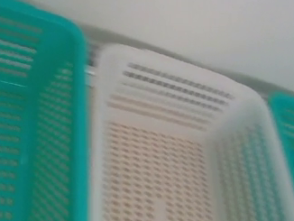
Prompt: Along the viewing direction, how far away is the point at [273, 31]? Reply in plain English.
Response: Its depth is about 57.7 centimeters.

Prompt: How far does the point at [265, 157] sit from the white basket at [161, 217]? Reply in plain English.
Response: Looks like 16.0 centimeters.

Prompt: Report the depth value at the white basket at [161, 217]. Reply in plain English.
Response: Roughly 45.0 centimeters.

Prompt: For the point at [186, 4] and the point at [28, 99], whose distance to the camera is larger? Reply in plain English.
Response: the point at [186, 4]

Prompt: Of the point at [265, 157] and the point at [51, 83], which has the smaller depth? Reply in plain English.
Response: That's the point at [51, 83].

